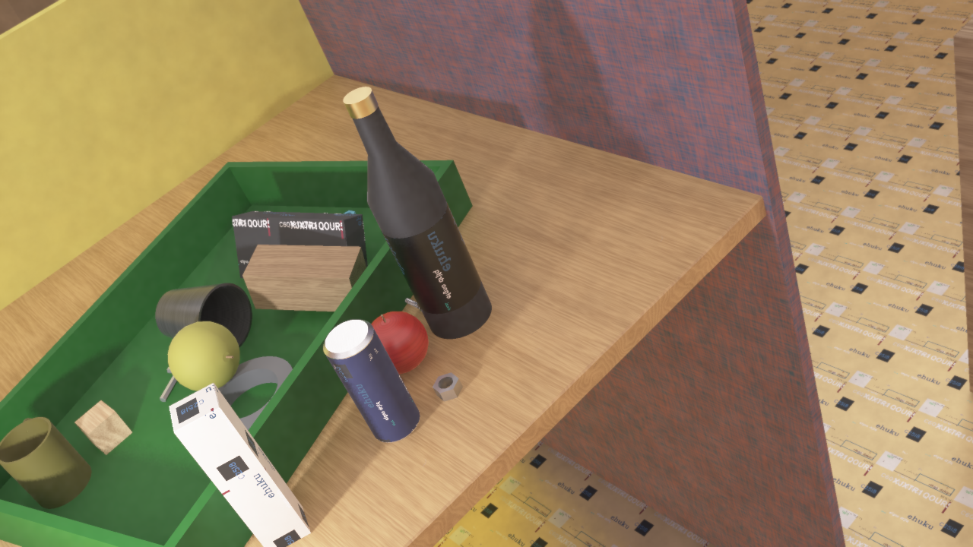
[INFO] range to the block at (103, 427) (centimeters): 115.6
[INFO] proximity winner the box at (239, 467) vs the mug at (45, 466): box
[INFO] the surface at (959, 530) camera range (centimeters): 175.4
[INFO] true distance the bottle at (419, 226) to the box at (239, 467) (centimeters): 29.9
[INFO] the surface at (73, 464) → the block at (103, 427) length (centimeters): 5.4
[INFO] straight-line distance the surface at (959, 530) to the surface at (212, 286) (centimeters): 135.3
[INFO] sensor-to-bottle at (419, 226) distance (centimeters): 102.9
